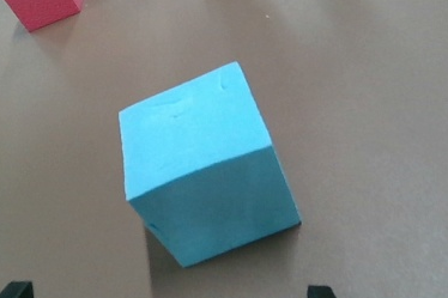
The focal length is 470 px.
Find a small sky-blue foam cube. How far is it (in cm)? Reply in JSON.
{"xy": [206, 184], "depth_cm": 19.1}
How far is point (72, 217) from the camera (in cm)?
27.6
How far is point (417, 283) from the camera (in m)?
0.186
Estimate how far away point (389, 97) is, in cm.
25.5
